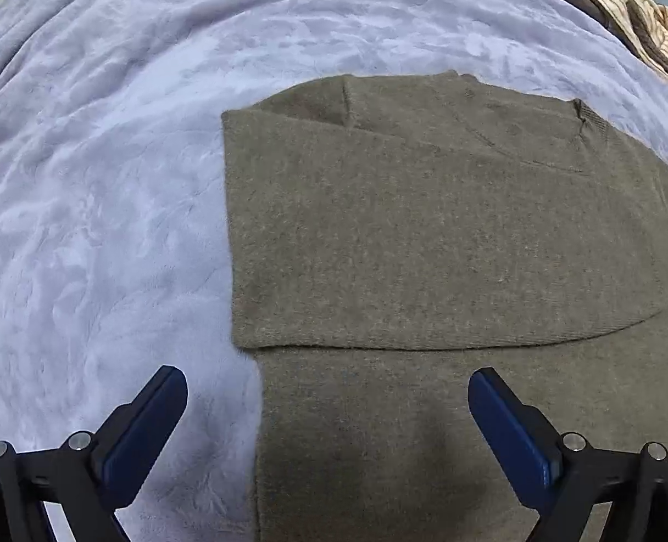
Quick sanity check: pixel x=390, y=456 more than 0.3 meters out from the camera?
Nope
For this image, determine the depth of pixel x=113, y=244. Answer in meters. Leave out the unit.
0.186
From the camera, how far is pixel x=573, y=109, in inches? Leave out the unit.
9.1
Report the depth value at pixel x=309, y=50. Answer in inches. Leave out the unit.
9.4
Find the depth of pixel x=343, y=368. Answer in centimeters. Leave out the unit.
16.6
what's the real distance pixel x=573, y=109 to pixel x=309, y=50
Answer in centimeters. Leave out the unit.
24.6
